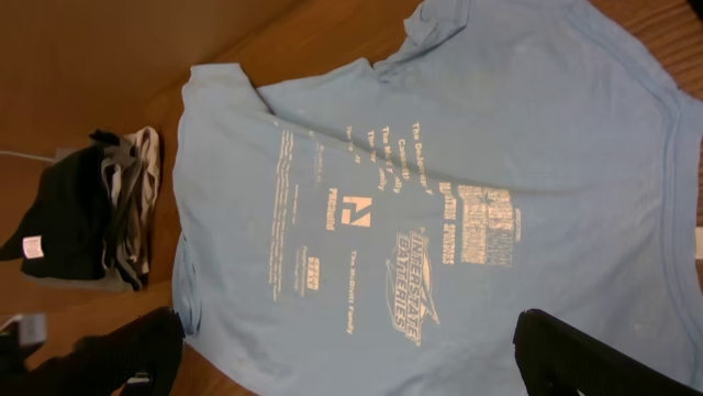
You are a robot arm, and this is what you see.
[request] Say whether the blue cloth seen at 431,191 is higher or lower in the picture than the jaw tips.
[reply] The blue cloth seen at 431,191 is higher in the picture.
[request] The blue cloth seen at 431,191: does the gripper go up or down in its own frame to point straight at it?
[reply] In the gripper's own frame, pointing straight at the blue cloth seen at 431,191 requires the gripper to move down.
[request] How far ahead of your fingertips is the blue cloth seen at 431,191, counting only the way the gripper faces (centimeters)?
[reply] About 30.8 cm.
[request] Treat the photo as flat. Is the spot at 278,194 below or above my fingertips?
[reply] In the photo, the spot at 278,194 is above the fingertips.
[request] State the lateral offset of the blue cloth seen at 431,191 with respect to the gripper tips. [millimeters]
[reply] For the blue cloth seen at 431,191: 94 mm right.
